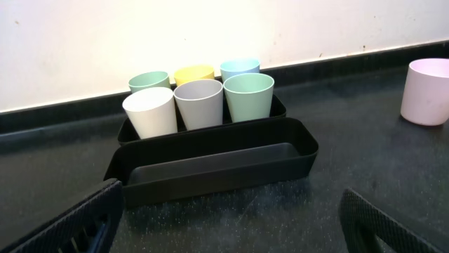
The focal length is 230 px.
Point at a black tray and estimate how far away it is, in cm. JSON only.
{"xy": [187, 169], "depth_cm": 32.8}
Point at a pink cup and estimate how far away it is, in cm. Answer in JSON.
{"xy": [424, 108], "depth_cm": 33.6}
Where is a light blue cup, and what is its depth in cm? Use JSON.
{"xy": [243, 63], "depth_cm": 44.9}
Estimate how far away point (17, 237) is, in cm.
5.8
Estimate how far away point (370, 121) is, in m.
0.373
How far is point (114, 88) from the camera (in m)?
0.473
